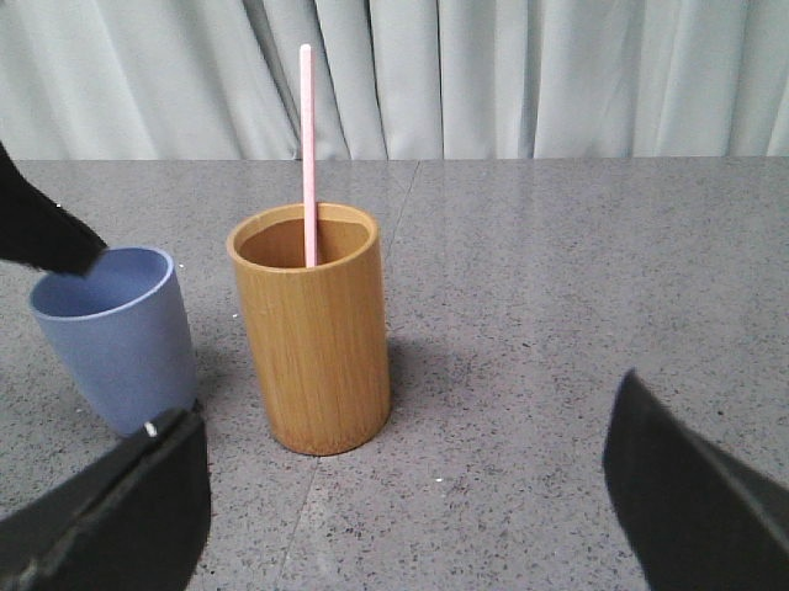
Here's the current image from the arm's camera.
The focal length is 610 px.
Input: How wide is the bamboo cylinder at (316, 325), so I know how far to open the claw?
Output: 7.6 cm
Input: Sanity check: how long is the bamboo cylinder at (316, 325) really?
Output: 14.8 cm
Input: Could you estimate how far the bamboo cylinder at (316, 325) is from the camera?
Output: 30.9 cm
